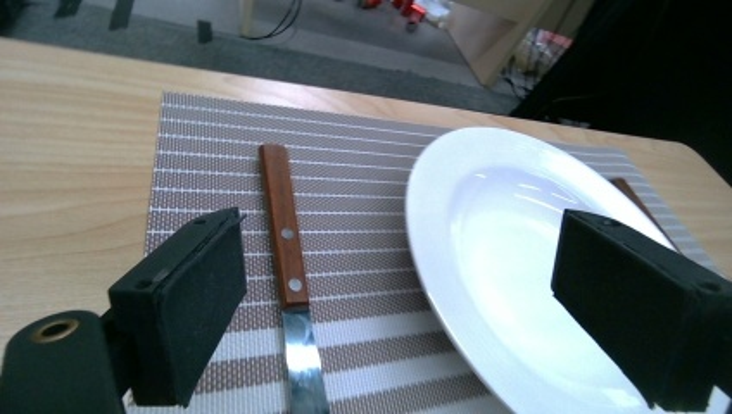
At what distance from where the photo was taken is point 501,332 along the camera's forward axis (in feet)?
0.657

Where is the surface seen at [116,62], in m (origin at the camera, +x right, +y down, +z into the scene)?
(-0.154, -0.089, 0.230)

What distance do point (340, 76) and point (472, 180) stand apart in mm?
1350

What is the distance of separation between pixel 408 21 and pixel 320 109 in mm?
2002

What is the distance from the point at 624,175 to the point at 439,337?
12.06 inches

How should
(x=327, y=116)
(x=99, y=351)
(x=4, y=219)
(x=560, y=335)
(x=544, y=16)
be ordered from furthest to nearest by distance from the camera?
(x=544, y=16), (x=327, y=116), (x=560, y=335), (x=4, y=219), (x=99, y=351)

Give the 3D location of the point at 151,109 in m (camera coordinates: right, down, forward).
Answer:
(-0.126, -0.057, 0.218)

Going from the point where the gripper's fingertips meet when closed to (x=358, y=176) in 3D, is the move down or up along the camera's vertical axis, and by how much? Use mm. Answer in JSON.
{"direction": "up", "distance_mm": 27}

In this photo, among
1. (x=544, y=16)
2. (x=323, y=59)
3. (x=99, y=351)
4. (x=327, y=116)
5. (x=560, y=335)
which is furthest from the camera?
(x=544, y=16)

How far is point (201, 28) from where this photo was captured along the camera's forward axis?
4.434ft

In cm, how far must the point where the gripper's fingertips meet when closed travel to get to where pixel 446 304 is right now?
6.8

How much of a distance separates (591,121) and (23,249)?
1542 millimetres

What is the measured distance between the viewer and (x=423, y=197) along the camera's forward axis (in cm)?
20.2

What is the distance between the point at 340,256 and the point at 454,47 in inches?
82.58

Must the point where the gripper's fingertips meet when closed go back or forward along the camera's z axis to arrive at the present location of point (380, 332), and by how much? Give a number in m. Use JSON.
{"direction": "forward", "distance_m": 0.071}

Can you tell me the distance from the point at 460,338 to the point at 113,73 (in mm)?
244

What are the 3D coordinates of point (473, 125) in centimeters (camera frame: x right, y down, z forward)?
(9.6, -7.4, 33.4)

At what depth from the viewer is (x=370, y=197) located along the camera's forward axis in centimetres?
23.6

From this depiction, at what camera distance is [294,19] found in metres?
1.615

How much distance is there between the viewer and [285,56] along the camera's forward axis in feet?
4.714

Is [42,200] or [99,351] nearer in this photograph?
[99,351]

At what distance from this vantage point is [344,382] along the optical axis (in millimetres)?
164

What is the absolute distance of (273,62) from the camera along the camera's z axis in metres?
1.387

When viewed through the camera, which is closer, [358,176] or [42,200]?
[42,200]

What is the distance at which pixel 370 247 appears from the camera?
0.697ft

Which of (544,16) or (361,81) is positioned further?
(544,16)

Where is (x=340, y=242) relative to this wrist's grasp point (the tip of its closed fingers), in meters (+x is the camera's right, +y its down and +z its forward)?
(-0.023, 0.012, 0.094)
